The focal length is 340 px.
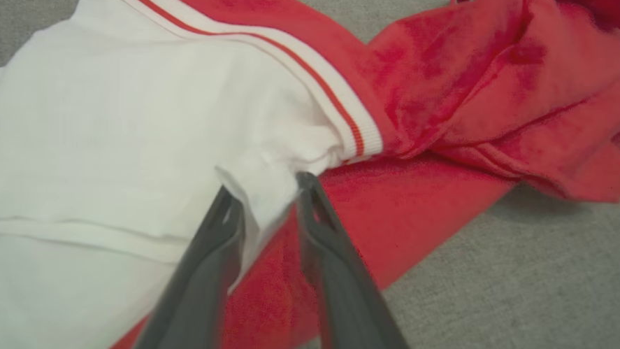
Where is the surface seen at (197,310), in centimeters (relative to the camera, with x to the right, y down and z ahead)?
(-2.1, 2.5, 6.2)

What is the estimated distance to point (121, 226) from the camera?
0.09 metres

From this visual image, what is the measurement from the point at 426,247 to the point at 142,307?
0.304ft

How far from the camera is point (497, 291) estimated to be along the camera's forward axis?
5.53 inches

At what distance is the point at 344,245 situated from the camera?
0.07 metres

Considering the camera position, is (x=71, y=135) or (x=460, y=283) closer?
(x=71, y=135)

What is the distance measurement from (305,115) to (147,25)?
88 mm

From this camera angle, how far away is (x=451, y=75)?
0.419ft

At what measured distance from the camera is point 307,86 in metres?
0.12

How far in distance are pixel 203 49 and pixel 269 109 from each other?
1.54 inches

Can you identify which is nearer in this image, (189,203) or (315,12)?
(189,203)

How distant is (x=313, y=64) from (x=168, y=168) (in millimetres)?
62

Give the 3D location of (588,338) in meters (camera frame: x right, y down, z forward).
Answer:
(0.108, 0.064, 0.145)

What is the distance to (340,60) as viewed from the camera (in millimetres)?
128

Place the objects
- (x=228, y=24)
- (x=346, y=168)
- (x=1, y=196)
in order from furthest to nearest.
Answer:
(x=228, y=24) > (x=346, y=168) > (x=1, y=196)

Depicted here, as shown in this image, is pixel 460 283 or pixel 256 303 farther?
pixel 460 283

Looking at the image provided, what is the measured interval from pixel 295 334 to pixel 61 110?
104 millimetres

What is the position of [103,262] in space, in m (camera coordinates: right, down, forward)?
(-0.054, 0.023, 0.084)

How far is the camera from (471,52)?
12.9cm

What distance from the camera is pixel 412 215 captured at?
4.86 inches

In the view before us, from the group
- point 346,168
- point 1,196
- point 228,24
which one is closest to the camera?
point 1,196

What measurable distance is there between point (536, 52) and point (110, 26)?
0.17m

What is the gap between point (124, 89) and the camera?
0.11 m
